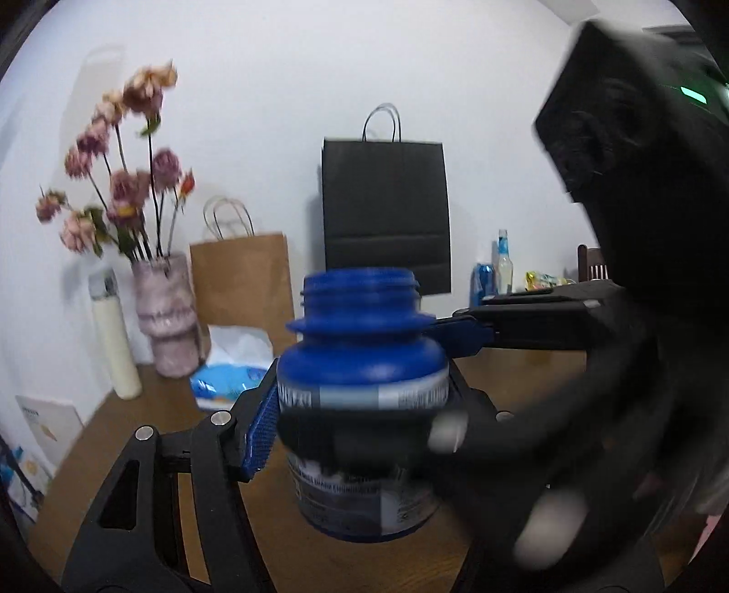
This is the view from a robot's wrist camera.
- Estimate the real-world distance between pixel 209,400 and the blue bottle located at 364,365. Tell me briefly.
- About 38.8 centimetres apart.
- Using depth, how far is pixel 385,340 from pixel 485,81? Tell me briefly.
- Looks like 98.0 centimetres.
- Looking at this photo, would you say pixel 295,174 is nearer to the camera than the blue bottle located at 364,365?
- No
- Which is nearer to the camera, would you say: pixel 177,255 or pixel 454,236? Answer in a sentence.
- Pixel 177,255 is the nearer one.
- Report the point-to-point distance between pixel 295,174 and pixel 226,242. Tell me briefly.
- Close to 21.0 centimetres.
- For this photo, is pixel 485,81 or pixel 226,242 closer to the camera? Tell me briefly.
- Pixel 226,242, by the look of it.
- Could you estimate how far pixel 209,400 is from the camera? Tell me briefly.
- Roughly 35.7 centimetres.
